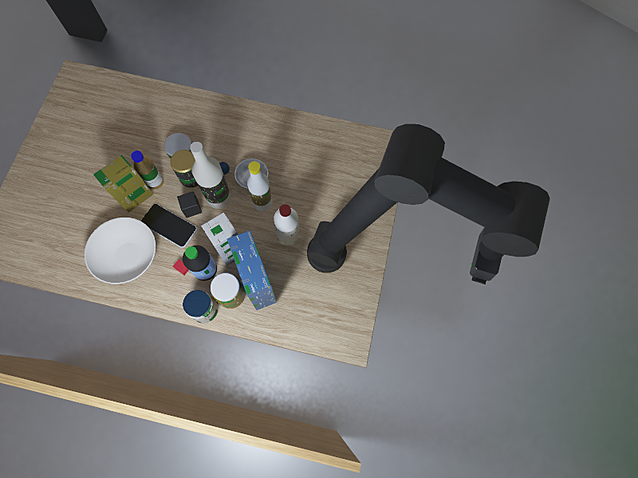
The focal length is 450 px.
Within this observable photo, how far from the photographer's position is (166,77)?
2321mm

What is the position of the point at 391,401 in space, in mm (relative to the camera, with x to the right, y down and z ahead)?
(297, 671, 1851)

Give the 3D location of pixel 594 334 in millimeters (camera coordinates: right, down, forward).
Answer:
(1202, 419, 1963)

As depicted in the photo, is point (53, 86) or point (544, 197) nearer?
point (544, 197)

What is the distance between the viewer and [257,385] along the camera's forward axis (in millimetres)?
1857

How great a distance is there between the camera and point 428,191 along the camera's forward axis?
68.1 centimetres

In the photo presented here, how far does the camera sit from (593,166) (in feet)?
7.306

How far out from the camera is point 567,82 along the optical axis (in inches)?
93.85

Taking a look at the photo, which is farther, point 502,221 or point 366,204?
point 366,204

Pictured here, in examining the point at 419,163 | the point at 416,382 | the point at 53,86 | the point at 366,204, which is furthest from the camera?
the point at 416,382

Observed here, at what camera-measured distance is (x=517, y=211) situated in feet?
2.321

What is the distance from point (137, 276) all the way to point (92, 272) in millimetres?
116

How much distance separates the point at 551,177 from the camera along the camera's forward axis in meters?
2.202

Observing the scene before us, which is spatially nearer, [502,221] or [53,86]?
[502,221]

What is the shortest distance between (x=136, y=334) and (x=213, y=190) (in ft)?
3.213

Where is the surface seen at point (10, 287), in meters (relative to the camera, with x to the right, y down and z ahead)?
(-1.340, 0.210, 1.956)

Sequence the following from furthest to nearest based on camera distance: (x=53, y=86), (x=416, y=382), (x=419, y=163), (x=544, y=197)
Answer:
(x=416, y=382) > (x=53, y=86) > (x=544, y=197) > (x=419, y=163)

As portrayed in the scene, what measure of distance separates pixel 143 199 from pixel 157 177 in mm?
84

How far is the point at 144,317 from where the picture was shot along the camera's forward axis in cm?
193.1

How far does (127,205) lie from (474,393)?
4.985 feet

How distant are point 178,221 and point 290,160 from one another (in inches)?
15.44

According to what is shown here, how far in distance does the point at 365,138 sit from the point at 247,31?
1366mm

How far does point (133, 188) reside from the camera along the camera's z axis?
1.279m
